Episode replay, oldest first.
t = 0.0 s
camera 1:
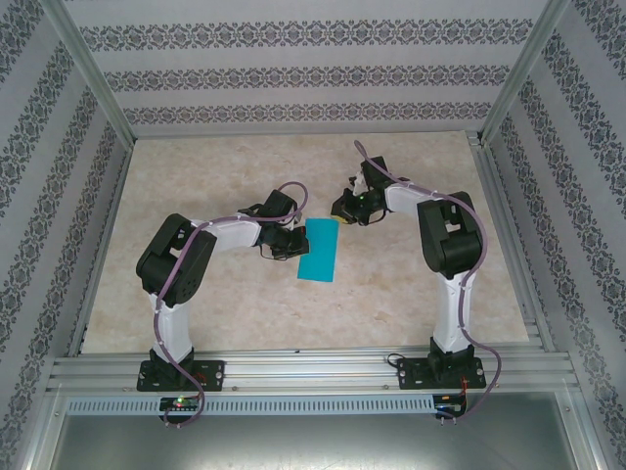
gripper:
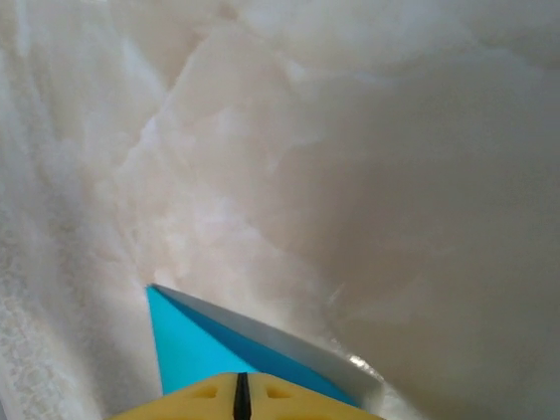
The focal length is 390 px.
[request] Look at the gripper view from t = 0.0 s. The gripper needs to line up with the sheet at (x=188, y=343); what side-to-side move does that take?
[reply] 20 mm left.
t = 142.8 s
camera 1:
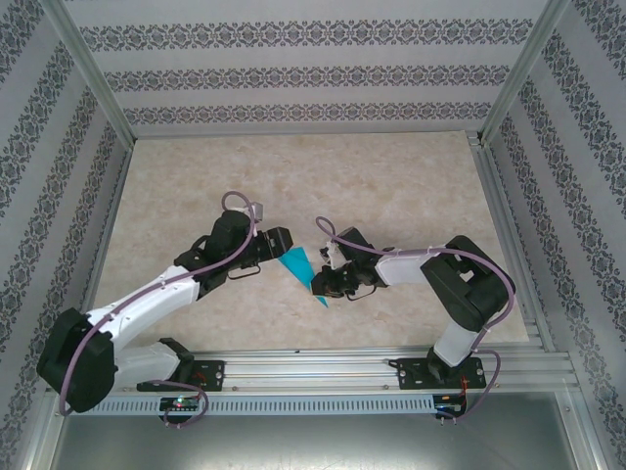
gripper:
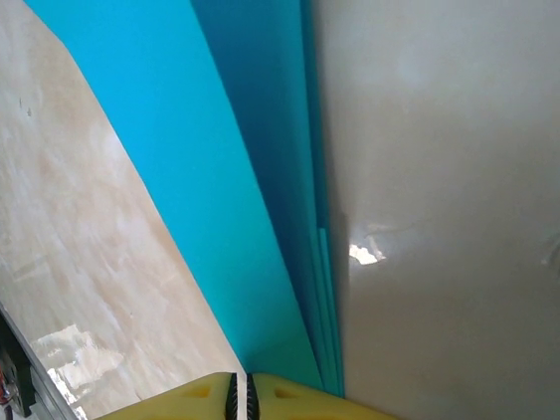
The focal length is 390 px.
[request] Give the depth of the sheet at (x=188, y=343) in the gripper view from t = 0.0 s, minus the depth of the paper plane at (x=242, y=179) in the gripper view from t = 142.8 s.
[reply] 71 mm.
